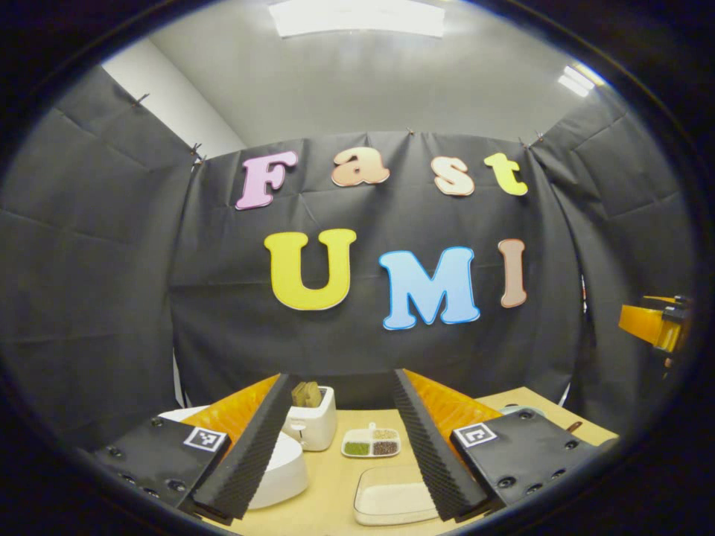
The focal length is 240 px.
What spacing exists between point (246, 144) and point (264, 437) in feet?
11.947

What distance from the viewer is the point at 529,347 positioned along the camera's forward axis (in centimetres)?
77.7

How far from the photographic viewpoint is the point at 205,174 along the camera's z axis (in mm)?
1082

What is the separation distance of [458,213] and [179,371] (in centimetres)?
151.4

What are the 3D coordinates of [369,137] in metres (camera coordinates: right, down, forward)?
(0.072, -0.761, 1.051)

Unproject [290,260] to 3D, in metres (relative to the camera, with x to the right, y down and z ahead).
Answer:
(-0.256, -0.034, 0.879)

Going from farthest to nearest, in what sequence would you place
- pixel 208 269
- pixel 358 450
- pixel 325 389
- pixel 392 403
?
pixel 208 269, pixel 392 403, pixel 325 389, pixel 358 450

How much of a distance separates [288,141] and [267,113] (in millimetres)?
1784

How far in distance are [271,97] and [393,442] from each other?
3268 mm

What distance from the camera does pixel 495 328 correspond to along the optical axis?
0.801 m

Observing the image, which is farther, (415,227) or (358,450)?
(415,227)

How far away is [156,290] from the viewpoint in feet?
2.572

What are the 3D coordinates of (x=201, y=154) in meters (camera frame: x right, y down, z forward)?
(-1.036, -0.888, 1.178)

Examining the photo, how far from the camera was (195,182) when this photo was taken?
1.074m

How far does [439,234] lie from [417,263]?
0.162m

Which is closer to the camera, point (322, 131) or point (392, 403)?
point (392, 403)

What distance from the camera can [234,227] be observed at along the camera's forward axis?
0.955m

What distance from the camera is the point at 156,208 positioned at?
0.816 m

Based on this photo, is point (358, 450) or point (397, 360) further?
point (397, 360)

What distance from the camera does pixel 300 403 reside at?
24.00 inches

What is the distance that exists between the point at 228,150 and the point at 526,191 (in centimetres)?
296.2

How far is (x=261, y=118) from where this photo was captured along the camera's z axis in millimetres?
2203

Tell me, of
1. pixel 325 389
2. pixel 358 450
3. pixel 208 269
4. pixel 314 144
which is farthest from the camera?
pixel 314 144
